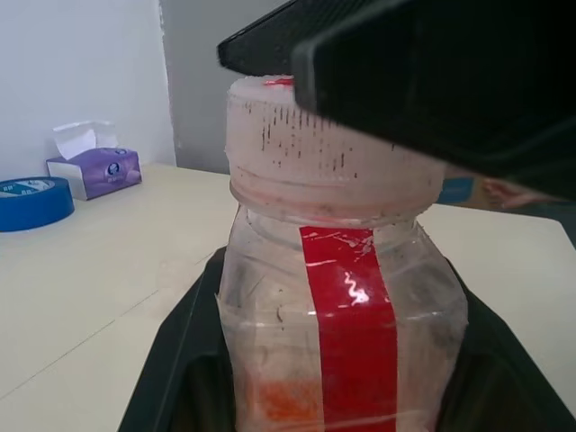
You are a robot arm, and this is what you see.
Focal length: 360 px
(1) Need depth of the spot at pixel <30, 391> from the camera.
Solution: Roughly 0.239m.
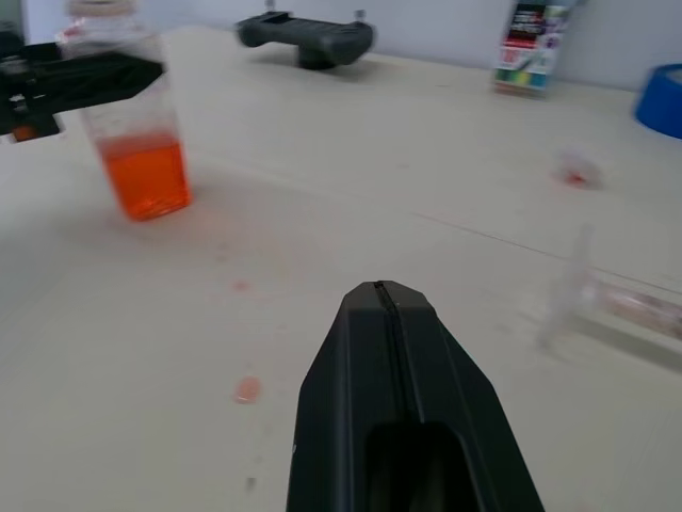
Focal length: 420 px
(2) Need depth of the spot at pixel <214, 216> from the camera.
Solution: Roughly 0.337m.
